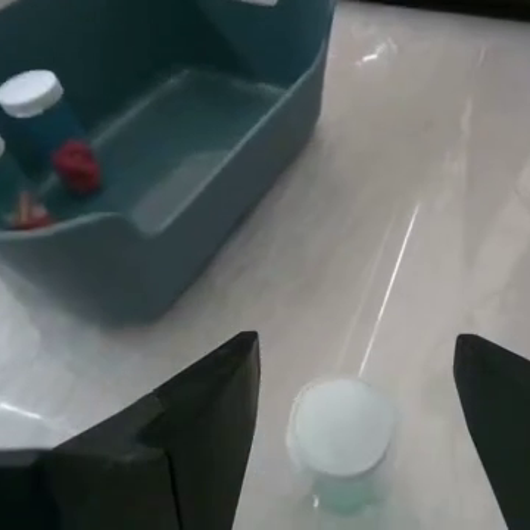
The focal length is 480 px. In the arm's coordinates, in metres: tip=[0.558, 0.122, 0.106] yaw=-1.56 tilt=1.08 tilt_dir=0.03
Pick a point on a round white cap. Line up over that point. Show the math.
Round white cap: pixel (343, 414)
Where the gripper would land: (359, 385)
Gap right in the picture ≈ -0.004 m
Gap up in the picture ≈ -0.008 m
Picture right, in the arm's axes = (cos(yaw), sin(yaw)) = (cos(-1.56), sin(-1.56)) = (0.011, -1.000)
Picture up, in the arm's axes = (-sin(yaw), cos(yaw)) = (1.000, 0.011)
Move = gap right · picture right + gap up · picture up = -0.004 · (0.011, -1.000) + (-0.008) · (1.000, 0.011) = (-0.008, 0.004) m
New position = tip + move = (0.558, 0.122) + (-0.008, 0.004) = (0.550, 0.126) m
Length of the move = √((-0.008)² + 0.004²) = 0.009 m
Already lined up (within 0.02 m)? 0.009 < 0.02, so yes
